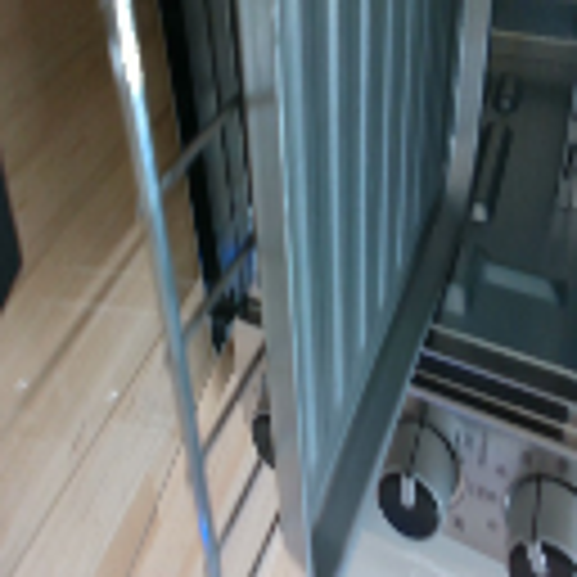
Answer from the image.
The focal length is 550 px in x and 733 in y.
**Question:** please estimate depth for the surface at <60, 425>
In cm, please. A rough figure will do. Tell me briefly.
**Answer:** I'd estimate 19 cm.

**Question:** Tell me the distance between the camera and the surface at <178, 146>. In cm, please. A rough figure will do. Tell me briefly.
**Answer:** 22 cm, roughly.

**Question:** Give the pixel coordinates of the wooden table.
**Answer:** <69, 340>

